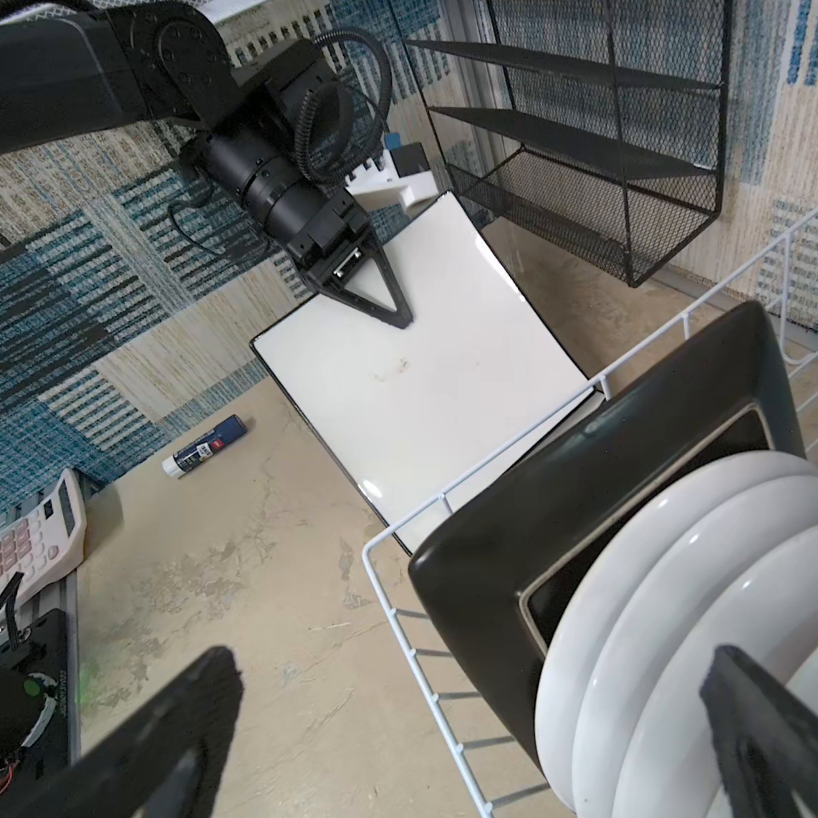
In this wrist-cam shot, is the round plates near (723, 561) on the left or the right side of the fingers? right
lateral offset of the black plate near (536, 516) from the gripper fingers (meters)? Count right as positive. +0.028
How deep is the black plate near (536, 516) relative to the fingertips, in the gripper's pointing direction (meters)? 0.094
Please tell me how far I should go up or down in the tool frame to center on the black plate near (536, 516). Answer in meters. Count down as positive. +0.038
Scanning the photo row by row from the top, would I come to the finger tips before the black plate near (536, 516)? no
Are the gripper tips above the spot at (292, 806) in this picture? yes
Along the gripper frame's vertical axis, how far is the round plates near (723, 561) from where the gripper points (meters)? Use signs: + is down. +0.047
